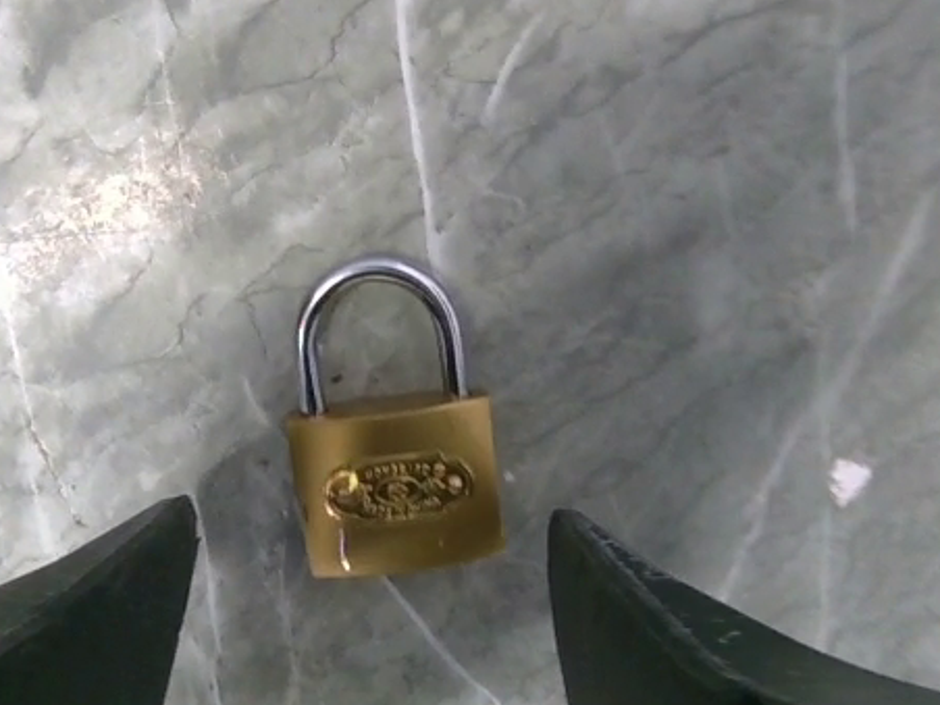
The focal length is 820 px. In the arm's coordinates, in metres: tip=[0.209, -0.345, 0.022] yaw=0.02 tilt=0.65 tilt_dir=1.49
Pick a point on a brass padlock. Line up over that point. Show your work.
Brass padlock: at (394, 471)
Going straight down, the gripper lands at: (370, 522)
Offset right in the picture: about 0.004 m
Offset up in the picture: about 0.010 m
Picture right, in the arm's axes = (cos(yaw), sin(yaw)) = (cos(0.02), sin(0.02)) = (1.000, 0.020)
Picture up, in the arm's axes = (-sin(yaw), cos(yaw)) = (-0.020, 1.000)
Move = offset right * picture right + offset up * picture up = 0.004 * (1.000, 0.020) + 0.010 * (-0.020, 1.000) = (0.004, 0.010) m
New position = tip + move = (0.209, -0.345) + (0.004, 0.010) = (0.213, -0.335) m
Length of the move = sqrt(0.004^2 + 0.010^2) = 0.011 m
Lined up to begin with (within 0.02 m)? 0.011 < 0.02, so yes
